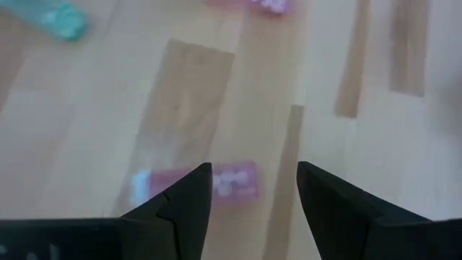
Question: Say the move that gets the fingers lined up with the pink bottle at (240,183). (in inches)
Answer: Left 0.2 in, down 0.8 in

Question: How much further along its pointing direction must the tool tip go to reach the level of the pink bottle at (240,183)? (in inches)
Answer: Around 1.0 in

